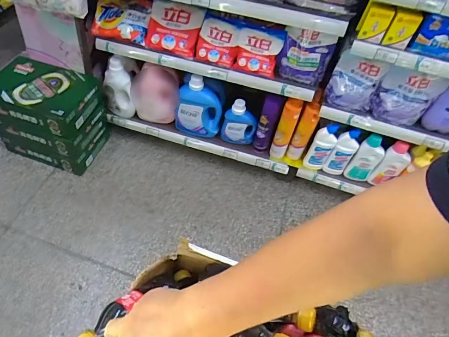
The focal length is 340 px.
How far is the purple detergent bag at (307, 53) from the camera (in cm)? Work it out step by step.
Endpoints: (313, 30), (299, 83)
Actual size ≈ 19.1 cm
Size in the image = sqrt((313 - 299)^2 + (83 - 30)^2) = 55 px
Distance = focal length * actual size / size in the image = 340 * 19.1 / 55 = 118.1 cm
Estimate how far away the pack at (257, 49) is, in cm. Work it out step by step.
Endpoints: (266, 23), (253, 74)
Actual size ≈ 19.0 cm
Size in the image = sqrt((266 - 253)^2 + (74 - 23)^2) = 53 px
Distance = focal length * actual size / size in the image = 340 * 19.0 / 53 = 121.9 cm
